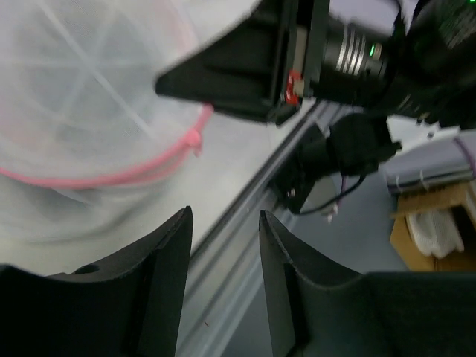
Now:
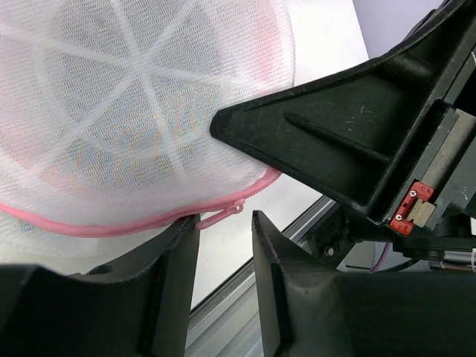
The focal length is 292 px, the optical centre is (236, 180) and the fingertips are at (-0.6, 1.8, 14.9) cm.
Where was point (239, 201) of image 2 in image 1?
[196, 136]
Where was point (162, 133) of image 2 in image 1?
[122, 106]
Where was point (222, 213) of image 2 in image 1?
[188, 148]
